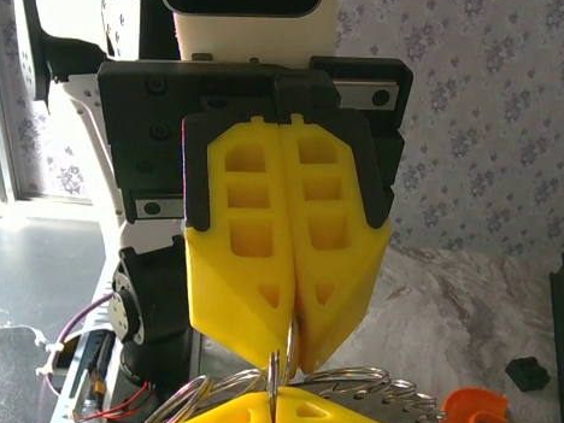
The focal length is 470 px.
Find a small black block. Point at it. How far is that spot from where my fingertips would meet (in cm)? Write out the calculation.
Where the fingertips would meet: at (272, 415), depth ~ 9.3 cm
Small black block: at (528, 375), depth ~ 52.5 cm
Forward = object depth - fingertip depth = 52.5 - 9.3 = 43.2 cm
Right of the fingertips ~ 29.4 cm
Down from the fingertips ~ 12.1 cm
Straight-line distance = sqrt(forward**2 + right**2 + down**2) = sqrt(43.2**2 + 29.4**2 + 12.1**2) = 53.6 cm
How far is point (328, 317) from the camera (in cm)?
10.5
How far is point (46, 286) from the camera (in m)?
0.558
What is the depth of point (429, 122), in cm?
68.6
